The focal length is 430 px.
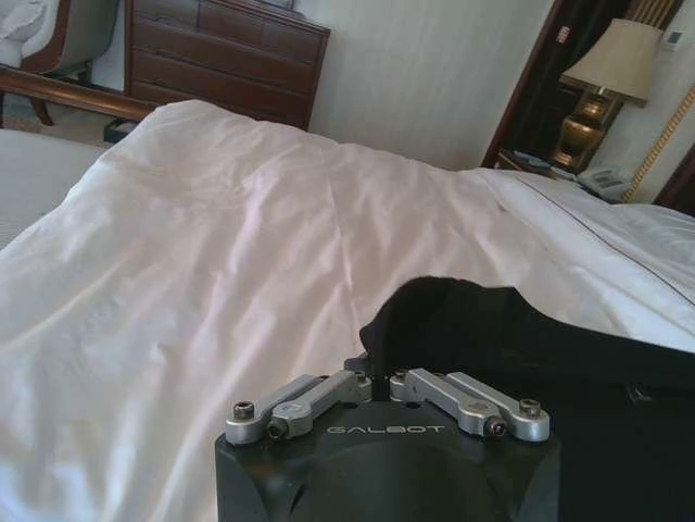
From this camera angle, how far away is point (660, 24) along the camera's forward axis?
83.51 inches

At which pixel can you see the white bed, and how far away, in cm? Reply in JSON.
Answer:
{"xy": [218, 240], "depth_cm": 70.0}

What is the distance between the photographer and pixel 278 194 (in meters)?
0.901

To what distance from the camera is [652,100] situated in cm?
209.9

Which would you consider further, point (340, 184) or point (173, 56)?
point (173, 56)

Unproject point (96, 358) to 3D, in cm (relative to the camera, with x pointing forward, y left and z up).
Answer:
(44.3, 26.4, -9.5)

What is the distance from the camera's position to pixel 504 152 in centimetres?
232.8

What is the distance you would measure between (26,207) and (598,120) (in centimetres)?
242.1

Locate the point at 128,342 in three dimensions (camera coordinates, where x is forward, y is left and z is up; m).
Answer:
(0.475, 0.246, -0.083)

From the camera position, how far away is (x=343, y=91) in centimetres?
317.3

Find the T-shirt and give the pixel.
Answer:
(478, 327)

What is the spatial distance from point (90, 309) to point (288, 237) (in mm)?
350

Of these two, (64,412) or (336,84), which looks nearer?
(64,412)

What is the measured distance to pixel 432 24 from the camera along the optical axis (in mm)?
3006

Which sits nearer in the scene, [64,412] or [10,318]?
[64,412]

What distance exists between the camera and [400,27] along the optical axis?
9.821 ft

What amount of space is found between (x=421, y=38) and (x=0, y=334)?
3.248 m

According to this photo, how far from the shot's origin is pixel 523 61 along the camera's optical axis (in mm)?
3212

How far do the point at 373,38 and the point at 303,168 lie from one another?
2.391m
